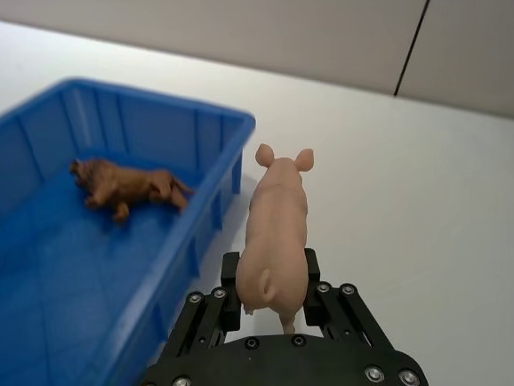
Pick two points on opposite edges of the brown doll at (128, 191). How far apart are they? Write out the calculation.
True size ≈ 4.3 cm
Opposite edges: (124, 220), (133, 168)
Apparent size = √((133 - 124)² + (220 - 168)²) = 53 px
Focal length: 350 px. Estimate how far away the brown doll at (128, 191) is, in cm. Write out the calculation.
Depth = focal length · true size / apparent size = 350 · 4.3 / 53 = 28.4 cm
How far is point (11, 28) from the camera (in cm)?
58.7
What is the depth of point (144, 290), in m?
0.161
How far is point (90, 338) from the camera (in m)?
0.215
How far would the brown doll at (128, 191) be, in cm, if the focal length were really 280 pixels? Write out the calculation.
Depth = focal length · true size / apparent size = 280 · 4.3 / 53 = 22.7 cm
